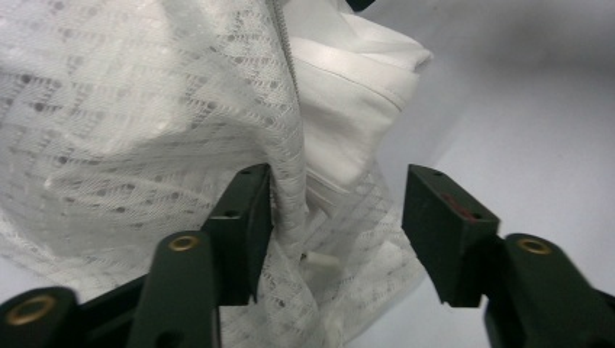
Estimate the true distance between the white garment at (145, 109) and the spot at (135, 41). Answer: 0.9 in
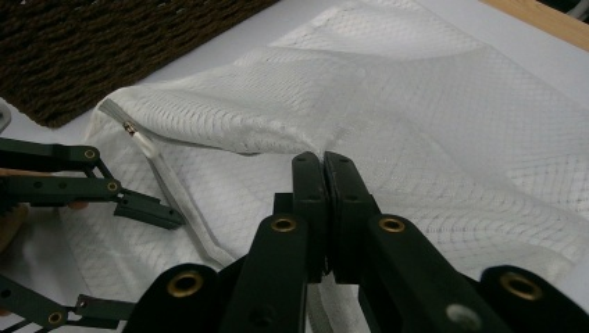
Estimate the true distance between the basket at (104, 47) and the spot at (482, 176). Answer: 11.7 in
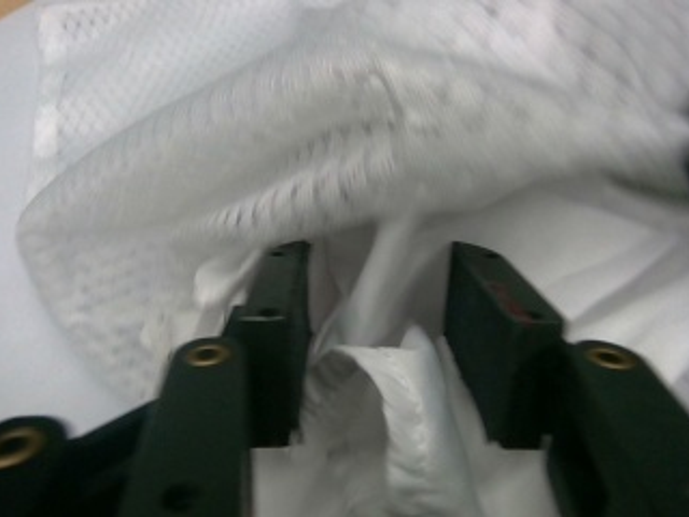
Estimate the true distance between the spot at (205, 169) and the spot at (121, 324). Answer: 2.8 in
